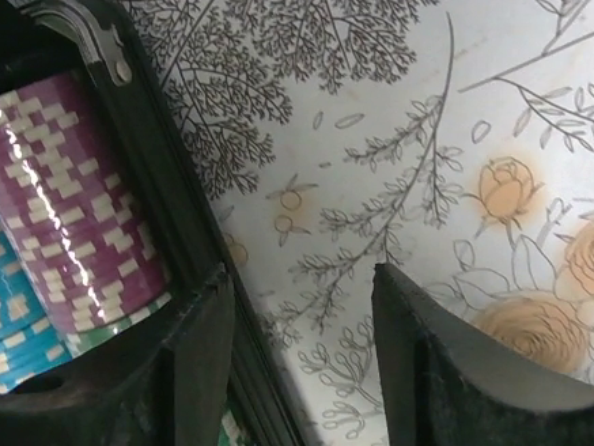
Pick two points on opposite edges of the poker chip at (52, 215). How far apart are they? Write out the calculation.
Real span ≈ 3.5 cm
Opposite edges: (8, 238), (123, 181)
Span in pixels = √((123 - 8)² + (238 - 181)²) = 128 px
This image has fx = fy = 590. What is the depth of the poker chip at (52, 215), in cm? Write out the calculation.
Distance from the camera = focal length · real span / span in pixels = 590 · 3.5 / 128 = 16.1 cm
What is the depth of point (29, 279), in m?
0.169
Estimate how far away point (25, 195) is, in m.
0.153
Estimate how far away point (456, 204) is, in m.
0.185
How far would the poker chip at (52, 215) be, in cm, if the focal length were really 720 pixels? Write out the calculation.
Distance from the camera = focal length · real span / span in pixels = 720 · 3.5 / 128 = 19.7 cm
